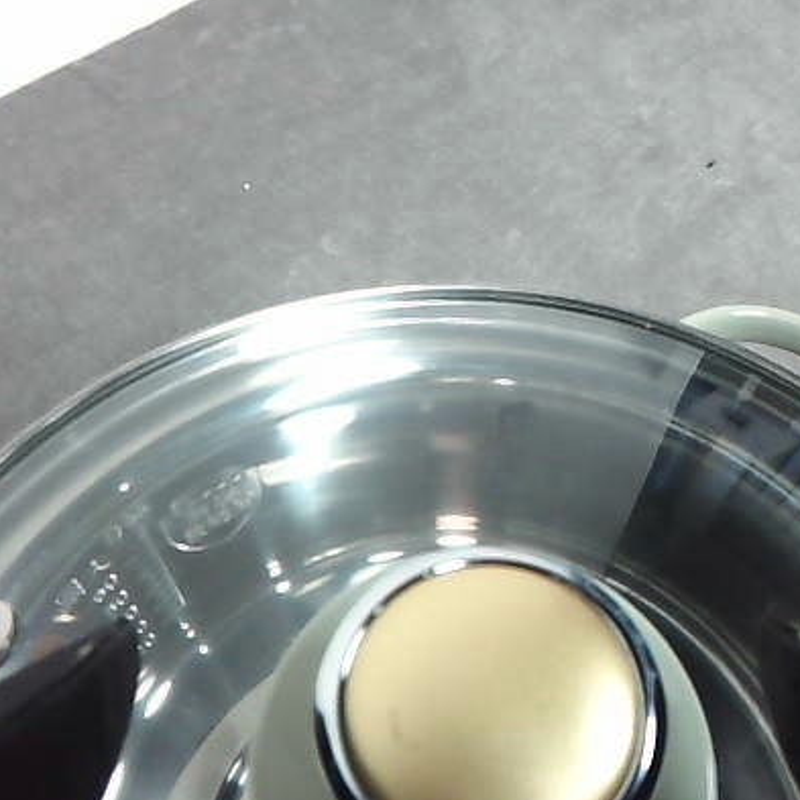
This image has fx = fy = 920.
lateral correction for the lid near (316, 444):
Left
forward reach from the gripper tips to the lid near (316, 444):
0.099 m
